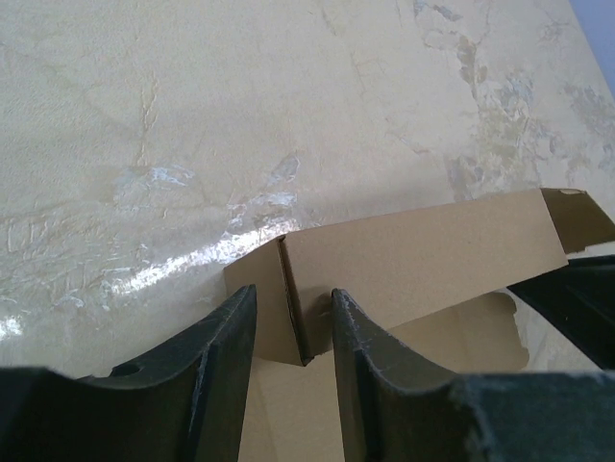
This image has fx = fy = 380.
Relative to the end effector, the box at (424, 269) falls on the right.
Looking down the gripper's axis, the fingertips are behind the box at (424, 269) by 2 cm.
